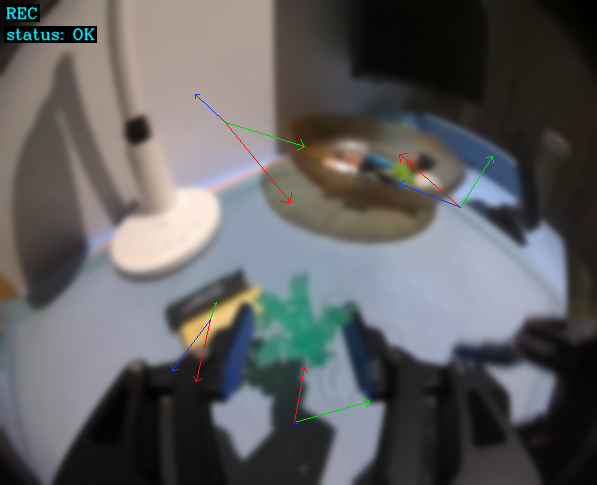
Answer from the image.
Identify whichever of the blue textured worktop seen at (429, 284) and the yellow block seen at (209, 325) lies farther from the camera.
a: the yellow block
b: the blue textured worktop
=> b
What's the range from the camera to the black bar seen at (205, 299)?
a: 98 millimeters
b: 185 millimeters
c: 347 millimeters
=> b
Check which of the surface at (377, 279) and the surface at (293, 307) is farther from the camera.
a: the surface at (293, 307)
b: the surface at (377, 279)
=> b
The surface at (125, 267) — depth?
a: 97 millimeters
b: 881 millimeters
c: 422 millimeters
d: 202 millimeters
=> d
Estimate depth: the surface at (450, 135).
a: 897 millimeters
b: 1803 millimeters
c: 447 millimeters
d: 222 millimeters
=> c
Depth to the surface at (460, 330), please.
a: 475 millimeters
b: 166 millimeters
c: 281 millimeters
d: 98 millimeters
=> b
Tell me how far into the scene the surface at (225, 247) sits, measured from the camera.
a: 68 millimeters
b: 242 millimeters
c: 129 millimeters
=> b
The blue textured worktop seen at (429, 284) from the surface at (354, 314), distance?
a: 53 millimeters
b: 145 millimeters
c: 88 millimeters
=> b
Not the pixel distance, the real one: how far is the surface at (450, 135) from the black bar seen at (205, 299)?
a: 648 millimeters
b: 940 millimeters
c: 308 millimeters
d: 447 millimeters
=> a
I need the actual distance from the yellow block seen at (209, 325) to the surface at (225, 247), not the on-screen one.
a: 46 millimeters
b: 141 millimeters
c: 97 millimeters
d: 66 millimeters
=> c
